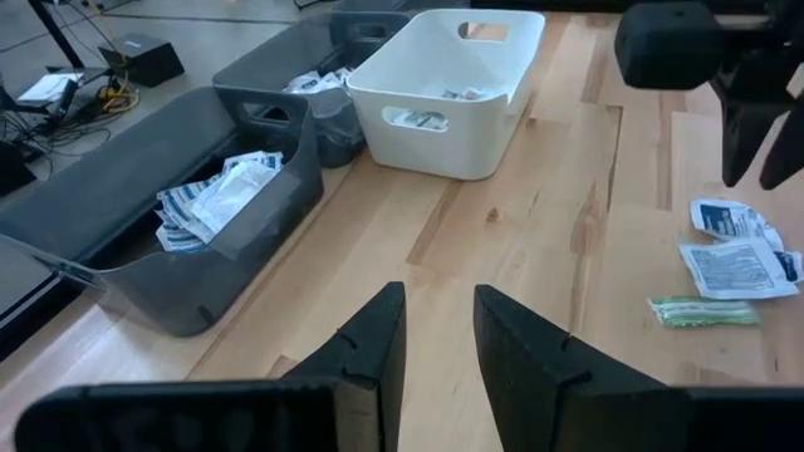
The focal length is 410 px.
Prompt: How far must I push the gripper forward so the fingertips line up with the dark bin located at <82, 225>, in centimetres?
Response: In the pointing direction, the distance still to close between the jaws and the dark bin located at <82, 225> is 19.3cm.

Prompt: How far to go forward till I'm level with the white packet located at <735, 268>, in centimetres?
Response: The axial distance from the jaws to the white packet located at <735, 268> is 14.0cm.

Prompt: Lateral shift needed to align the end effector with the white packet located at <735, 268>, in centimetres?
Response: The sideways correction needed to align the end effector with the white packet located at <735, 268> is 20.3cm to the right.

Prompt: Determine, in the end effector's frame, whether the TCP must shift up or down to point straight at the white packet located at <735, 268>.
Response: For pointing at the white packet located at <735, 268>, the required vertical shift in the tool frame is down.

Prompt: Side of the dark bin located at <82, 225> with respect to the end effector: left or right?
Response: With the gripper as reference, the dark bin located at <82, 225> sits to the left.

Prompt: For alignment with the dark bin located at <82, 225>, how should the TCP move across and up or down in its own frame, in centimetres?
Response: The sideways and vertical offset from the gripper's axis to the dark bin located at <82, 225> is 25.8cm to the left and 4.6cm down.

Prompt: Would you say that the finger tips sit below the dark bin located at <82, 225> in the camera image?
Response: Yes.

